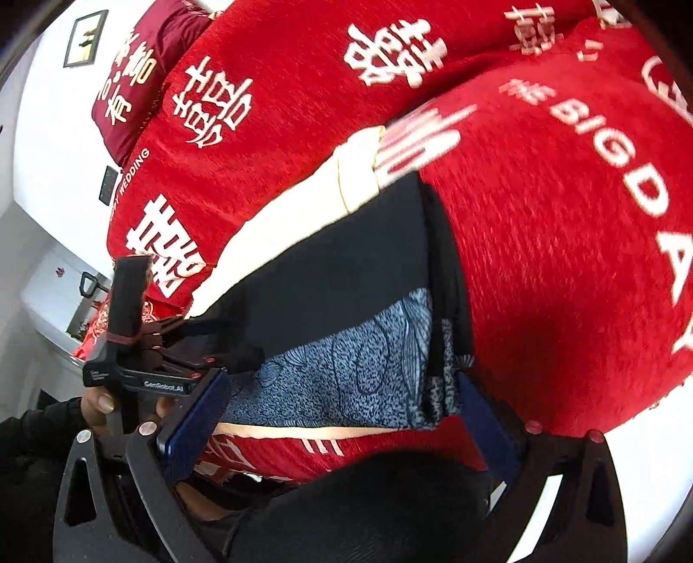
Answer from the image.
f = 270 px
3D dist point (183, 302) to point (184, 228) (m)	0.34
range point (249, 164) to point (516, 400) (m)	0.69
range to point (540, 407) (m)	0.10
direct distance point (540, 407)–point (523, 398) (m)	0.01
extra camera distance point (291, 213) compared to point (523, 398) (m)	0.39
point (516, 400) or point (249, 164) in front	point (516, 400)
